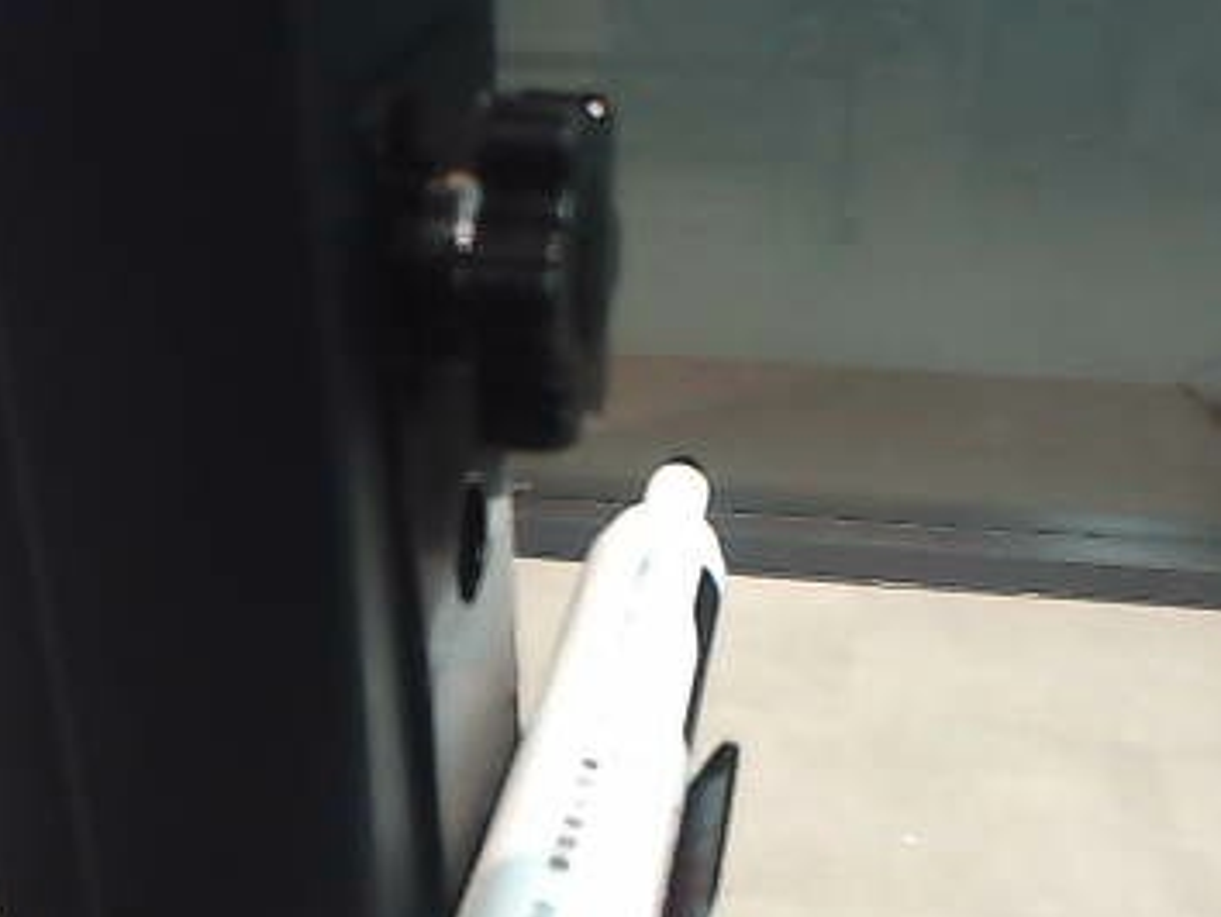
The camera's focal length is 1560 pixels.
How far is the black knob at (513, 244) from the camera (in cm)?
9.3
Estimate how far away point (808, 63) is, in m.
1.604
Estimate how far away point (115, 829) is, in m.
0.103
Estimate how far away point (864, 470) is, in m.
1.808
